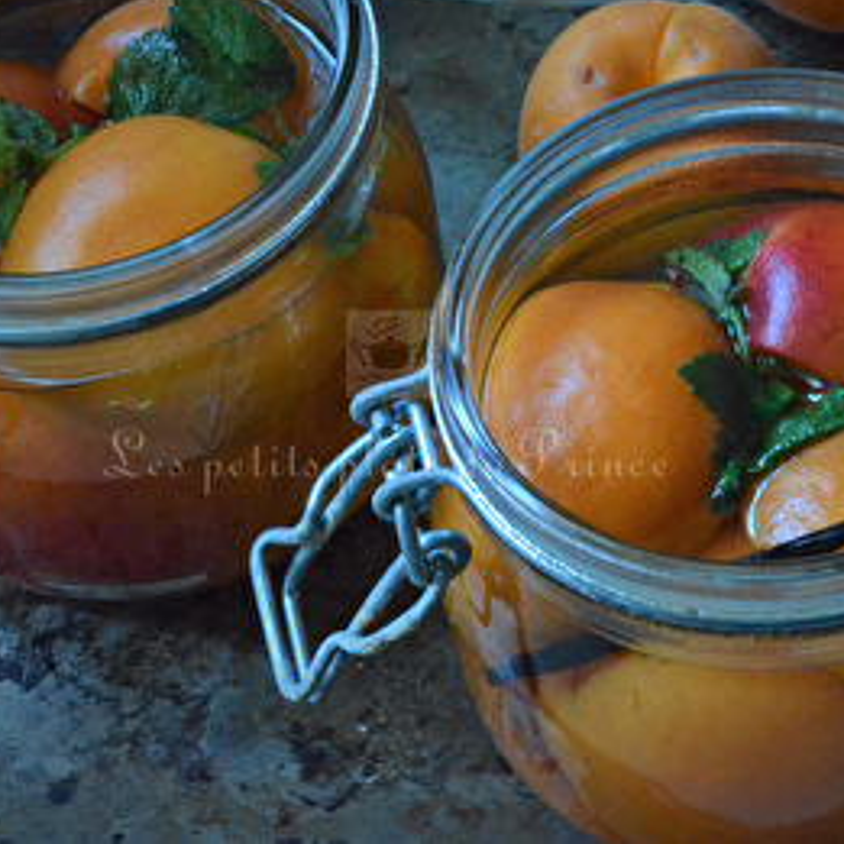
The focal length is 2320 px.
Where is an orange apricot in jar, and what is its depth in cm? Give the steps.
Location: (609, 409)
Edges: (554, 286), (677, 551)
Size in pixels = sqrt((677 - 554)^2 + (551 - 286)^2) = 292 px
Real size: about 4.3 cm
Depth = focal length * real size / size in pixels = 2320 * 4.3 / 292 = 34.2 cm
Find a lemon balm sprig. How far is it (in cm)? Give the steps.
Location: (205, 66)
Edges: (111, 75), (289, 56)
Size in pixels = sqrt((289 - 111)^2 + (75 - 56)^2) = 179 px
Real size: about 3.1 cm
Depth = focal length * real size / size in pixels = 2320 * 3.1 / 179 = 40.2 cm
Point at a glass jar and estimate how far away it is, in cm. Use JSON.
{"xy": [127, 344], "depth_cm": 36.6}
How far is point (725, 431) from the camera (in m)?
0.34
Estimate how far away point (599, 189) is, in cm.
37.2
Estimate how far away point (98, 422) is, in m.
0.37
